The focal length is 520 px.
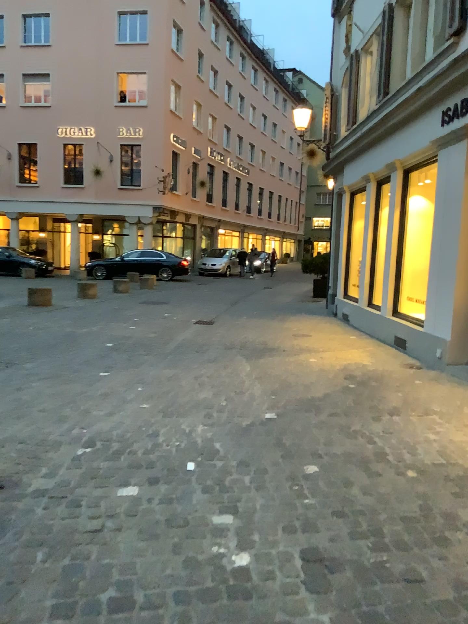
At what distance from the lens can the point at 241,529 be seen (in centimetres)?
240

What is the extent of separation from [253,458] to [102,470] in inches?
36.3

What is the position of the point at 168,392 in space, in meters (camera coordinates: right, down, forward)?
(-0.59, 0.79, 4.68)

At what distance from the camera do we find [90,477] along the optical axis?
2895mm

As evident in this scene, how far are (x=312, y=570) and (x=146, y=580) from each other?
2.19ft

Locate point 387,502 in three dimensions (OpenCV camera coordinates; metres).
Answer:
(0.80, 1.02, 2.68)

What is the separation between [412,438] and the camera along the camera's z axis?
362 cm

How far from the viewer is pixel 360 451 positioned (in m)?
3.38

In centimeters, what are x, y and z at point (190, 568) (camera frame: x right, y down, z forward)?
(-17, 107, 210)

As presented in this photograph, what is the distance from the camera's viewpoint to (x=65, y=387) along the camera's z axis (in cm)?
471

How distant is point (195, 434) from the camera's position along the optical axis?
3664 millimetres

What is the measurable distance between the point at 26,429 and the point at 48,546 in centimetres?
159

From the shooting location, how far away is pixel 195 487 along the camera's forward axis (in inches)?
111

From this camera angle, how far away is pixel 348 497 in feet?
8.95

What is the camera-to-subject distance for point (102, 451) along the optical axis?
10.8 ft

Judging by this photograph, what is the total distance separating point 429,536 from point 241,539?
0.86 metres
